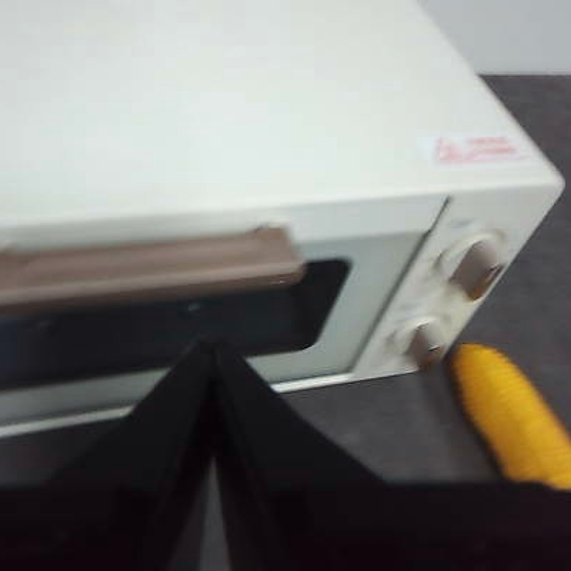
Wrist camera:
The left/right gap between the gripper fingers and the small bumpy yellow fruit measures 20.3 cm right.
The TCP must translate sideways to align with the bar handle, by 3.1 cm left.
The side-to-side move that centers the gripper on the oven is 3.4 cm left.
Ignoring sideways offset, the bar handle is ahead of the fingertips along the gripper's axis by 13.7 cm.
